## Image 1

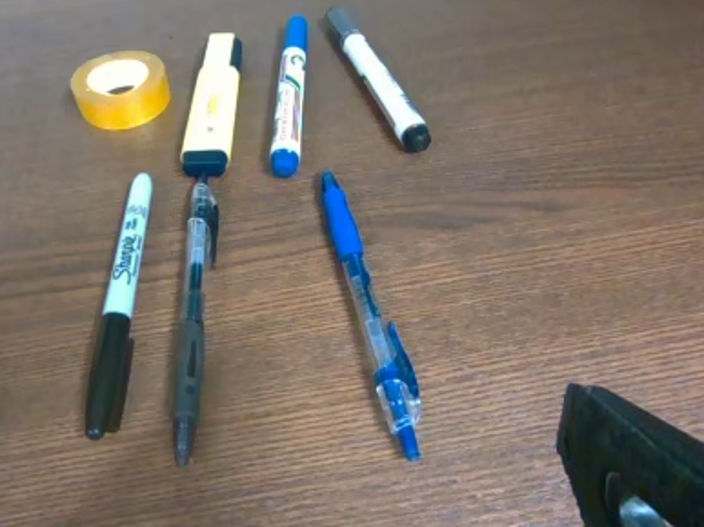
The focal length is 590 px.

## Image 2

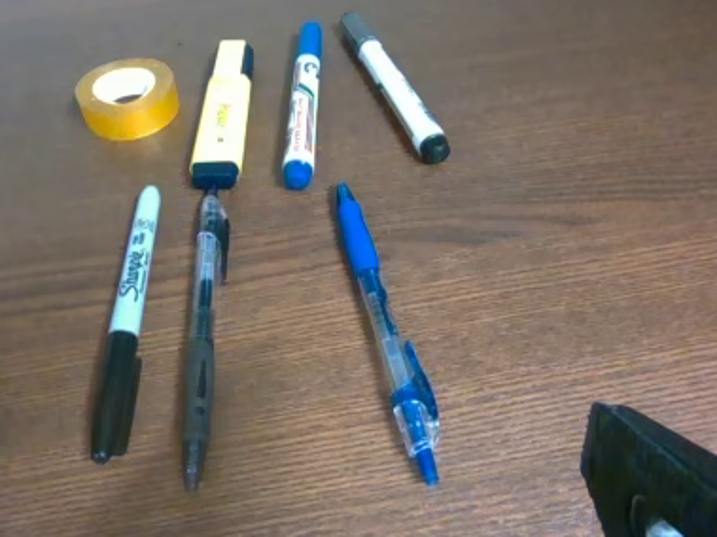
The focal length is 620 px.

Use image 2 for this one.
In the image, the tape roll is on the left.
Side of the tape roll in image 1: left.
